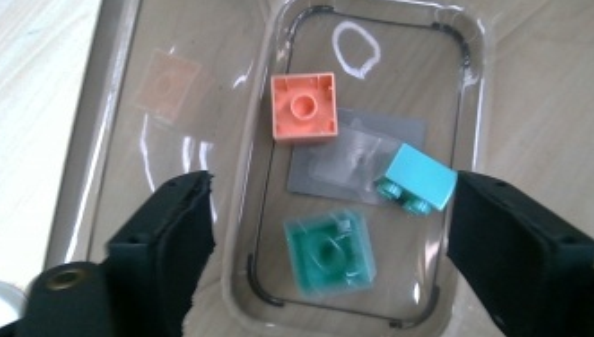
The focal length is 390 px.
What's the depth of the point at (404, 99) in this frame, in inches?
approx. 8.7 inches
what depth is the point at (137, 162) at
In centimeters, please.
approx. 22.4 centimeters
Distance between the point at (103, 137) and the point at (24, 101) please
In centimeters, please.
approx. 5.3 centimeters
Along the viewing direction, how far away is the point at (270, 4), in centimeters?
approx. 23.0 centimeters
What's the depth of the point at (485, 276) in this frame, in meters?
approx. 0.086 meters
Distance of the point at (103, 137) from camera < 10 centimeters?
no
